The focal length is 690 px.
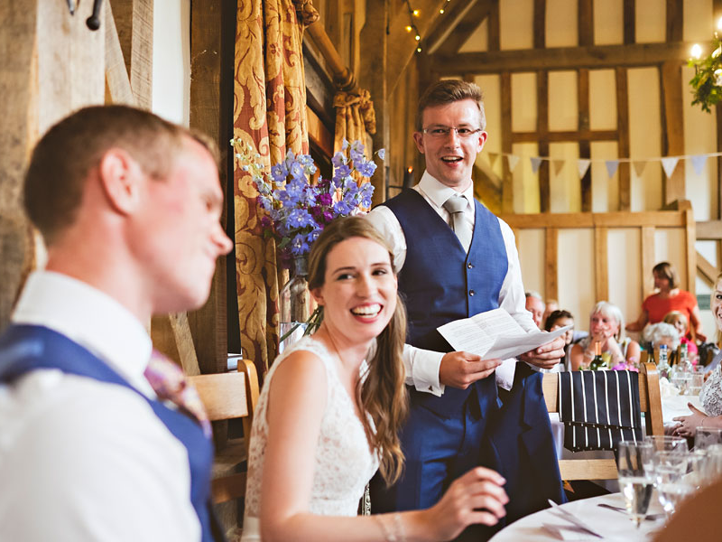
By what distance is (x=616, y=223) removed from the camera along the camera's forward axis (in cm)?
817

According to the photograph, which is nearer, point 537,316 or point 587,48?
point 537,316

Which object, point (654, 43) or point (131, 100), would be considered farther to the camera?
point (654, 43)

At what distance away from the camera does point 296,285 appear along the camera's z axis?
2.32 metres

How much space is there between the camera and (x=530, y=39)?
346 inches

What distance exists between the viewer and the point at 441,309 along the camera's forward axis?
6.14ft

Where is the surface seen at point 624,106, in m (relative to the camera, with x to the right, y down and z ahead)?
(3.30, -2.06, 8.58)

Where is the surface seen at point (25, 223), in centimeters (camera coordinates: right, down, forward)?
(-49, -7, 100)

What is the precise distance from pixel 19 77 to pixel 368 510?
173 cm

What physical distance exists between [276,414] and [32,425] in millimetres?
706

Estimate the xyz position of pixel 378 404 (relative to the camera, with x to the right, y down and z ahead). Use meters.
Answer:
(0.04, 0.29, 1.52)

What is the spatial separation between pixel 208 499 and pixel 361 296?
77 centimetres

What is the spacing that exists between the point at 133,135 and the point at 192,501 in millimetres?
372

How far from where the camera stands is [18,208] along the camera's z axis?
1.00 m

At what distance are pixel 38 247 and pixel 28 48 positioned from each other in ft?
0.96

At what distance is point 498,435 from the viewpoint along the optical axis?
1.84 meters

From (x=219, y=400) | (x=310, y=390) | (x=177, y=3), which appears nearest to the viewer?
(x=310, y=390)

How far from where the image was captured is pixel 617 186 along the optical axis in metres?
8.50

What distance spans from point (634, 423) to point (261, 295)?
48.7 inches

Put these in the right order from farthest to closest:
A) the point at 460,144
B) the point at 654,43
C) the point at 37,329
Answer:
the point at 654,43 > the point at 460,144 > the point at 37,329

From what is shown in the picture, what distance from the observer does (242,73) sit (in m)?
2.35

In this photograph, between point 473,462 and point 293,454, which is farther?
point 473,462

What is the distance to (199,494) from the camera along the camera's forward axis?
0.68 m
